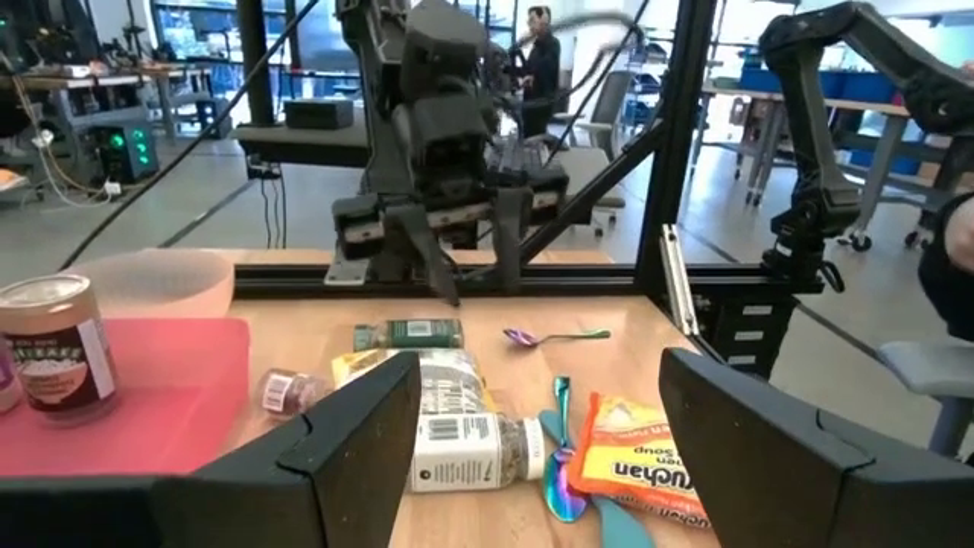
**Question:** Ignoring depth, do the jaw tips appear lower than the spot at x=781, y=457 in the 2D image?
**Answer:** no

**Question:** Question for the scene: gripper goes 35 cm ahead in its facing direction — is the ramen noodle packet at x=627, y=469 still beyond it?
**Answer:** no

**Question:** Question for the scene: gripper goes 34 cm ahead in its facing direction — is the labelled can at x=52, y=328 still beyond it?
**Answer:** no

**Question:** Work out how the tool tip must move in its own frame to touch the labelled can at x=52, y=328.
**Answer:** left 0.341 m, then down 0.104 m, then forward 0.234 m

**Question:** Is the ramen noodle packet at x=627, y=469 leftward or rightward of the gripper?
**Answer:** right

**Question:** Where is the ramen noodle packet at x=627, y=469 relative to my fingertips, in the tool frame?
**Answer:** right 0.086 m, then down 0.190 m, then forward 0.185 m

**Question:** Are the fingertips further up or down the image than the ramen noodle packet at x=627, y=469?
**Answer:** up

